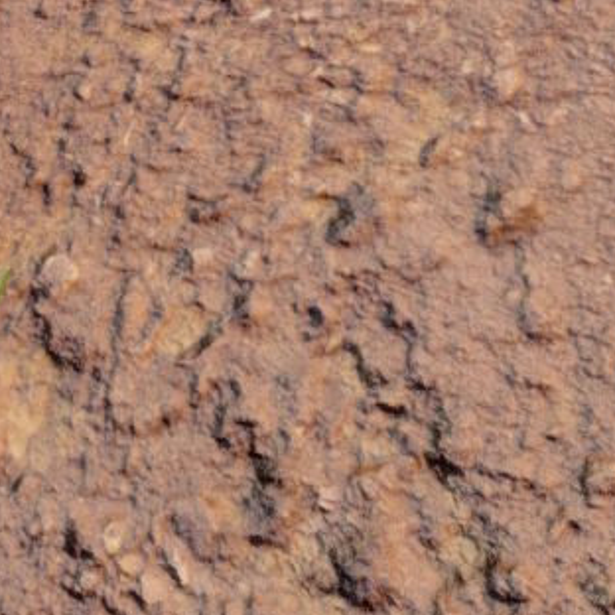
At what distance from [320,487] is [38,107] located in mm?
2529

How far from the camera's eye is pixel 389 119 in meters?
2.89

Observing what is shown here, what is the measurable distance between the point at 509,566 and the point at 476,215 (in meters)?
1.37

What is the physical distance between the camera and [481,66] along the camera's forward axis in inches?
110

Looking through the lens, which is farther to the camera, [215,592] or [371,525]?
[215,592]

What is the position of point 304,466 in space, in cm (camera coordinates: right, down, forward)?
(1, 62, 280)

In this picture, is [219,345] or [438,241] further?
[219,345]

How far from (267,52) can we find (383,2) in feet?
2.18

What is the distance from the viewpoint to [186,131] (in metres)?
3.22

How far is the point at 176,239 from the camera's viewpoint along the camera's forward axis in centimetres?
311

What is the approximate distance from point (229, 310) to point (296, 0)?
1.69 meters

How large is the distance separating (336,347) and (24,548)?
62.5 inches

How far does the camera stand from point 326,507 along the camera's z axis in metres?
2.77

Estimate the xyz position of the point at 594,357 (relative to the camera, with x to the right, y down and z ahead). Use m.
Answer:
(1.15, 0.19, 2.48)

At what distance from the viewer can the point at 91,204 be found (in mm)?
3303

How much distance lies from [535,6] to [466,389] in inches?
72.5

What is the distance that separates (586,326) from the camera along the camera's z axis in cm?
250

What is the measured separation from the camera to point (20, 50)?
12.2 feet

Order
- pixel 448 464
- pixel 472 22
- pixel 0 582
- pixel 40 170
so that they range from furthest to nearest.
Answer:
1. pixel 40 170
2. pixel 0 582
3. pixel 472 22
4. pixel 448 464

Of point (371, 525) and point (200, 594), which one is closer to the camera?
point (371, 525)

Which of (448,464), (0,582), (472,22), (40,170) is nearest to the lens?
(448,464)

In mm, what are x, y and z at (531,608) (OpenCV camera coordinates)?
(851, 1091, 2521)

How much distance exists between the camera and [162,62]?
11.1 feet
